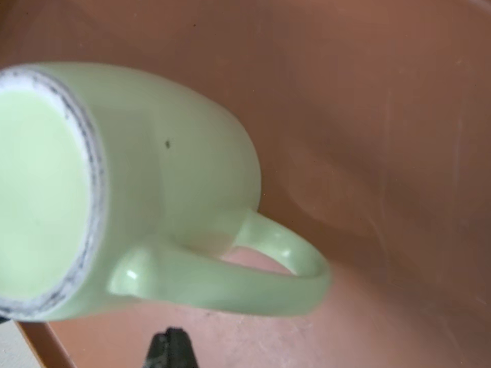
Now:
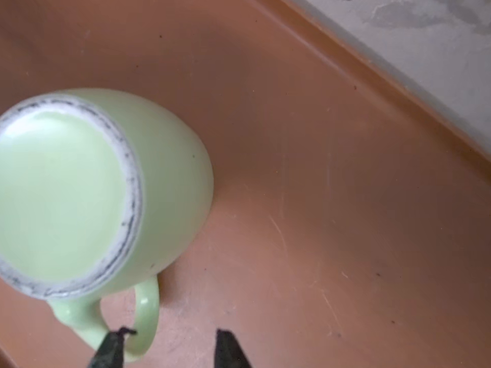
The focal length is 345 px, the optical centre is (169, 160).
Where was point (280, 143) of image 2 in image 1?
[381, 112]
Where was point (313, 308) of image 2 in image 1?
[428, 341]
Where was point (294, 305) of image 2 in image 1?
[397, 332]
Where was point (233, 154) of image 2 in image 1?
[314, 127]
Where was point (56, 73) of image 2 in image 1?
[109, 42]
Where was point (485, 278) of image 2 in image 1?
out of view
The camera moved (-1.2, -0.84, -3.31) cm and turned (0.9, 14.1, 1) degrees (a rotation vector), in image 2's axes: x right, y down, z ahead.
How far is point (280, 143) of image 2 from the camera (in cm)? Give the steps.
Match in image 1: (381, 112)
Lens distortion: small
Corrected for the turn = (381, 112) rotated by (-0.9, -14.1, -1) degrees = (277, 120)
Shift in y = 120 − 143 = -23 px
Pixels from centre = 120 − 160 = -40 px
Depth = (focal length × move down − pixels from centre × move ahead) ÷ shift = (345 × (-0.84) − (-40) × (-3.31)) ÷ (-23) = (-289.8 − 132.4) ÷ (-23) = -422.2 ÷ (-23) = 18.4 cm
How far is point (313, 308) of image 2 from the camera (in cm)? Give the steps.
Match in image 1: (428, 341)
Lens distortion: small, but non-square pixels can throw off triangulation
Depth ≈ 18.4 cm
